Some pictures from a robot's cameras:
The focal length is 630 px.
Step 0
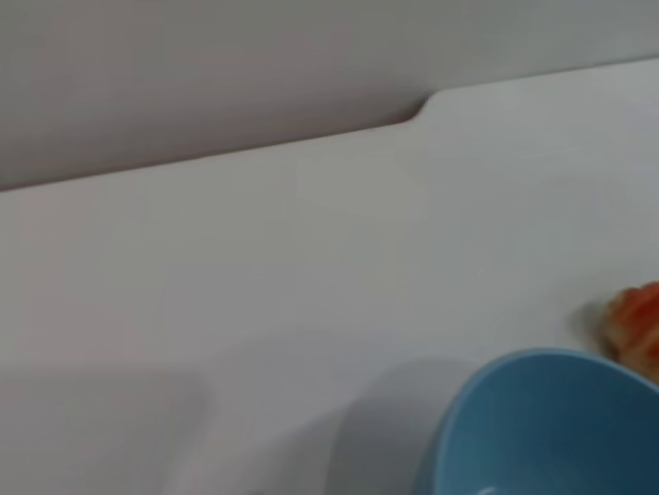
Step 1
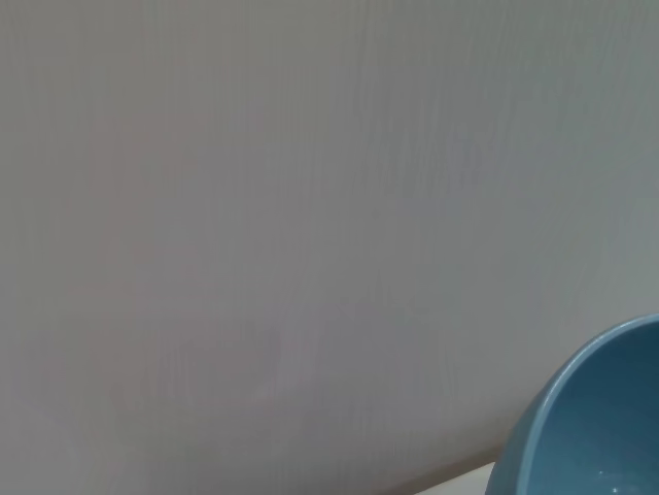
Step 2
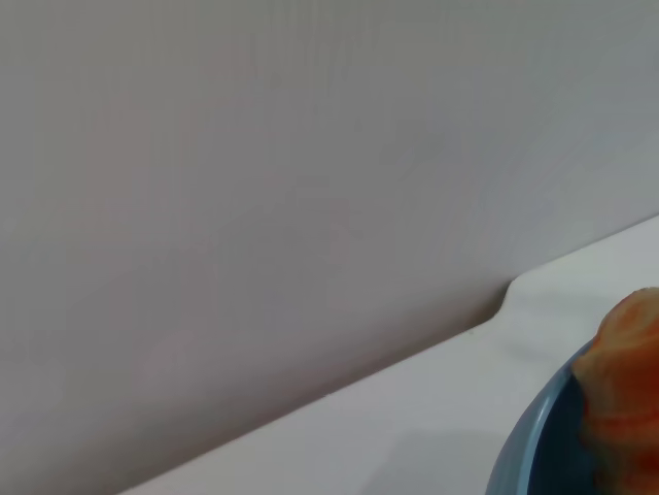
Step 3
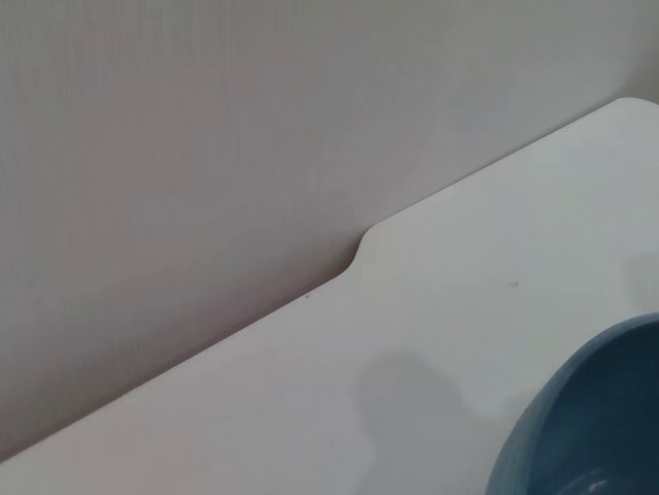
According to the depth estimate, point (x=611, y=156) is 21.3 inches from the camera.
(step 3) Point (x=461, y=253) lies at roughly 17.0 inches from the camera.
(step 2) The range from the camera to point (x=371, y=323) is 15.1 inches.
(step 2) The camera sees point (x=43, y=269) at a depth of 9.5 inches.
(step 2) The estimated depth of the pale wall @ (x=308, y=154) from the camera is 10.9 inches.
